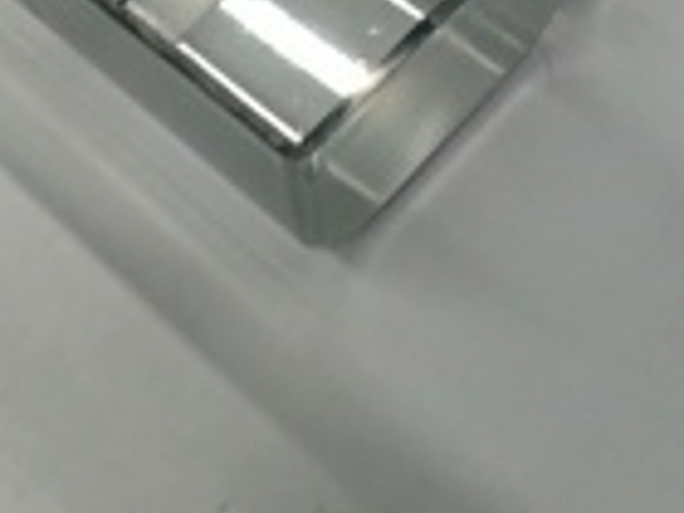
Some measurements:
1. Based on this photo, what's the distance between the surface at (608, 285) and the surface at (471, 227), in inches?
1 inch
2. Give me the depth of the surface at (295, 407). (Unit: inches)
6 inches
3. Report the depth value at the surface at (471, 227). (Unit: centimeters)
17 centimeters
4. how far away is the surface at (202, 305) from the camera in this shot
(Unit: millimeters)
167 millimeters
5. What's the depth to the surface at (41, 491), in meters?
0.16 meters
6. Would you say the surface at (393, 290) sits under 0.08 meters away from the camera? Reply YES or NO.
NO
